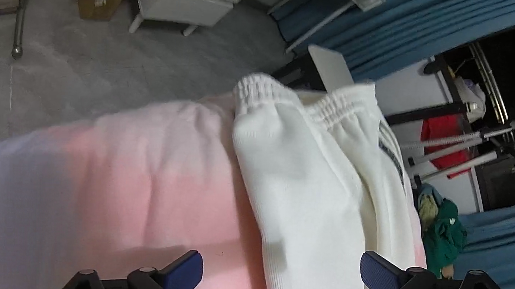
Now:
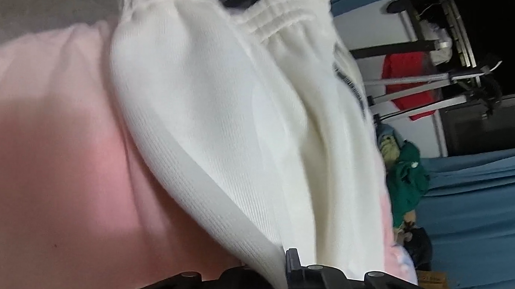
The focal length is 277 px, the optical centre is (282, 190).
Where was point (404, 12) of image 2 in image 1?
[439, 73]
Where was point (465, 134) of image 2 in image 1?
[501, 187]
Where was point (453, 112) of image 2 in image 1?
[488, 167]
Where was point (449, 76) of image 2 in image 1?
[481, 134]
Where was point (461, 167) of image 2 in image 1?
[496, 220]
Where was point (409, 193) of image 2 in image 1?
[447, 248]
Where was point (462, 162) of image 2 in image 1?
[496, 216]
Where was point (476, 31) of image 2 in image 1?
[506, 84]
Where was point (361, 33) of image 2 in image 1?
[403, 97]
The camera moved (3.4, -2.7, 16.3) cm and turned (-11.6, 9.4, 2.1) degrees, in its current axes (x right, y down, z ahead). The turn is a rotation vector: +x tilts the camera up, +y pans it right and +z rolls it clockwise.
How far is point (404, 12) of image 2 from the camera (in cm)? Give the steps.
In image 1: (439, 73)
Lens distortion: too large to triangulate
Estimated depth ~ 127.4 cm
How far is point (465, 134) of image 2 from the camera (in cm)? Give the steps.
In image 1: (501, 187)
Lens distortion: too large to triangulate
Estimated depth ~ 157.2 cm
